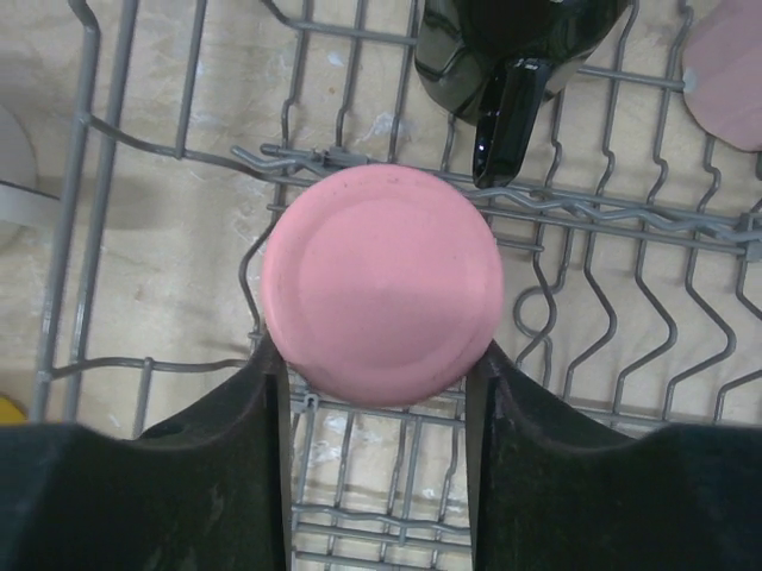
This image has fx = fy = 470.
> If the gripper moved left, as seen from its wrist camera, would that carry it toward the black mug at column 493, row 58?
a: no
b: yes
a
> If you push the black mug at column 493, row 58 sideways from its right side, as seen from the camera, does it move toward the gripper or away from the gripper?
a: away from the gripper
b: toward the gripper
b
